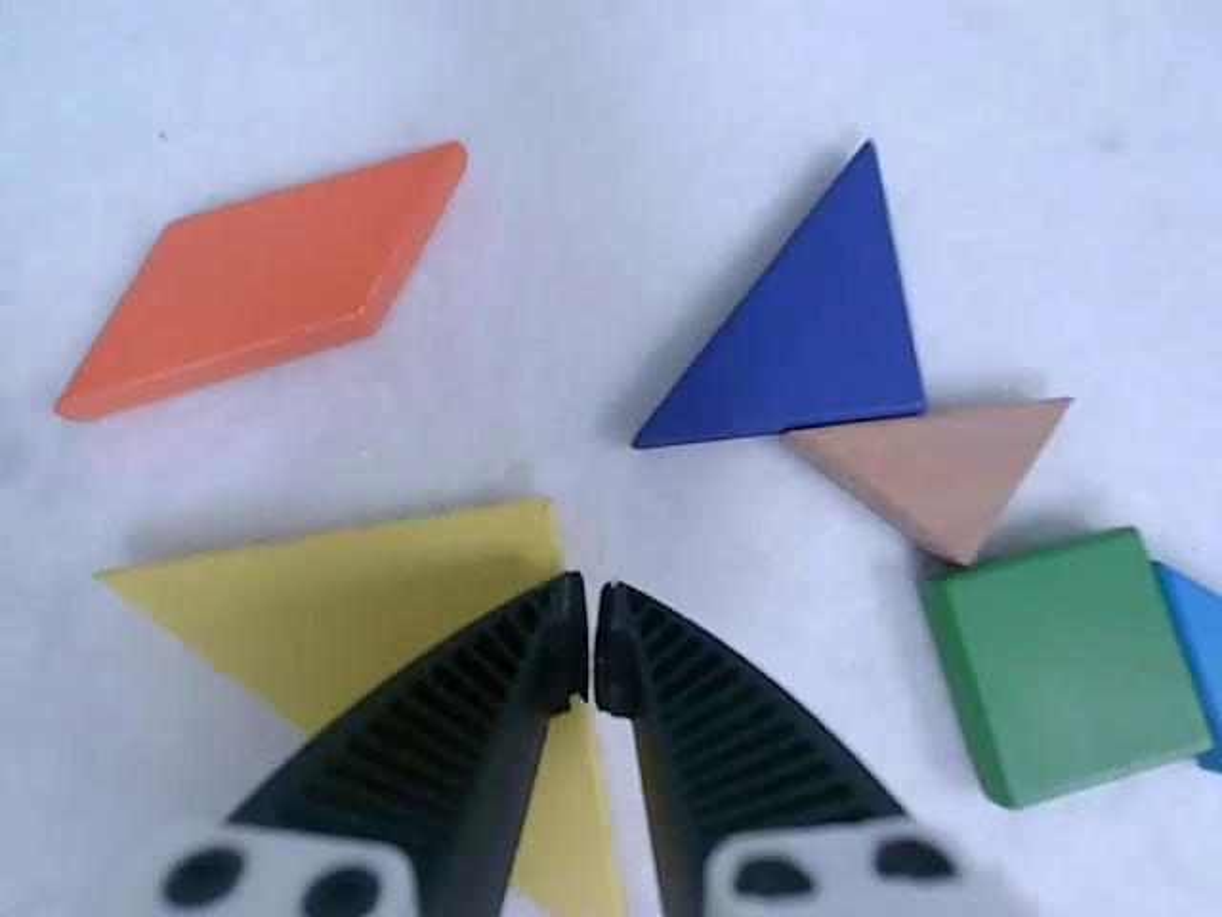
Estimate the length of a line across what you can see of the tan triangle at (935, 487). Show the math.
True size ≈ 2.5 cm
Endpoints: (925, 416), (947, 561)
Apparent size = √((947 - 925)² + (561 - 416)²) = 147 px
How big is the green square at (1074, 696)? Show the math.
True size ≈ 3.9 cm
Endpoints: (1030, 553), (1101, 781)
Apparent size = √((1101 - 1030)² + (781 - 553)²) = 239 px
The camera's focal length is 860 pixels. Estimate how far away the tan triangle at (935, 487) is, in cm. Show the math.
Distance = focal length · true size / apparent size = 860 · 2.5 / 147 = 14.6 cm
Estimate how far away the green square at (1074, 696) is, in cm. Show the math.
Distance = focal length · true size / apparent size = 860 · 3.9 / 239 = 14.0 cm
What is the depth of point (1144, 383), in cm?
16.1
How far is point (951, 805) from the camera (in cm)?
15.0
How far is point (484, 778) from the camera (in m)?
0.090
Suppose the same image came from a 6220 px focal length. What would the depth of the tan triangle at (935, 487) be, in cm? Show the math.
Distance = focal length · true size / apparent size = 6220 · 2.5 / 147 = 105.8 cm
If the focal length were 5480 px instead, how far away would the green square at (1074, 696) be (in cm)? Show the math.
Distance = focal length · true size / apparent size = 5480 · 3.9 / 239 = 89.4 cm
